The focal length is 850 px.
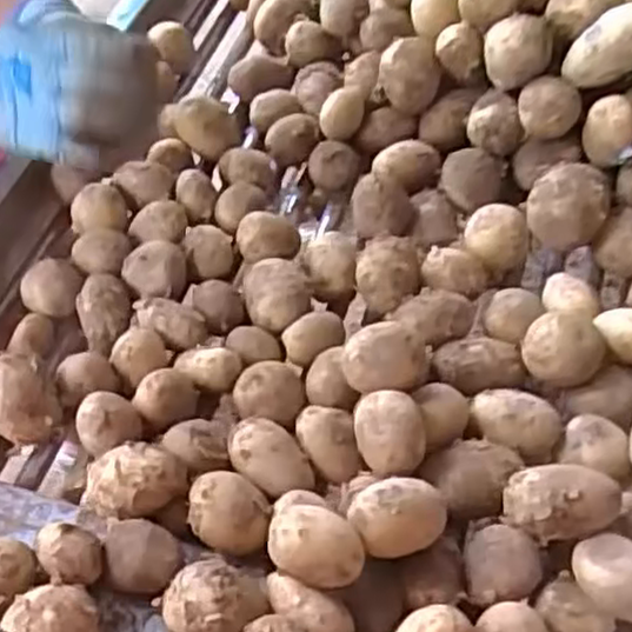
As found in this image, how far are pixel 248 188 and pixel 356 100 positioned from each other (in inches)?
5.84

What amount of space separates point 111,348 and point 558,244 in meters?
0.39

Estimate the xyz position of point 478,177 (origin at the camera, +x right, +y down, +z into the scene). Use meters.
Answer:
(0.146, -0.125, 0.800)

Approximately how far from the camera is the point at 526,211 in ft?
2.44

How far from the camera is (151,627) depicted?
56.0cm

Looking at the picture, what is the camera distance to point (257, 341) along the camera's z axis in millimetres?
679

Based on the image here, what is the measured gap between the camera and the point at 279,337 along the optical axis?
27.09 inches

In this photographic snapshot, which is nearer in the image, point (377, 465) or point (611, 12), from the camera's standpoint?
point (377, 465)

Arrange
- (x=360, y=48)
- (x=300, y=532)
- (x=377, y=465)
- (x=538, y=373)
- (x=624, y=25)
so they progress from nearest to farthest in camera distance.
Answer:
(x=300, y=532), (x=377, y=465), (x=538, y=373), (x=624, y=25), (x=360, y=48)

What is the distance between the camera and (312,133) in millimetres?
829

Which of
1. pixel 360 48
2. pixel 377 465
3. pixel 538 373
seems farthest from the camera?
pixel 360 48

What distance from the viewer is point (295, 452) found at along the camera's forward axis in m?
0.60

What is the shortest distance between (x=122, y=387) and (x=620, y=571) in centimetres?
37.0

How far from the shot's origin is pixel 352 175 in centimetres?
82.1

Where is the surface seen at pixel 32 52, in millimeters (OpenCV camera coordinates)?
(-192, -178, 572)

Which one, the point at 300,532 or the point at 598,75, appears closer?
the point at 300,532

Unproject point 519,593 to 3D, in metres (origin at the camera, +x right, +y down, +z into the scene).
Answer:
(0.130, 0.179, 0.553)

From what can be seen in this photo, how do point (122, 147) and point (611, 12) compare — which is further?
point (611, 12)

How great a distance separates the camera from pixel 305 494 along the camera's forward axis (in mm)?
577

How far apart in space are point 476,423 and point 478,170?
27.3cm

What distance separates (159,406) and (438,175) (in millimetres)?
338

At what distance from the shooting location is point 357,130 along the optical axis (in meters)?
0.84

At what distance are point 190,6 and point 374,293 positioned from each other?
51.4cm
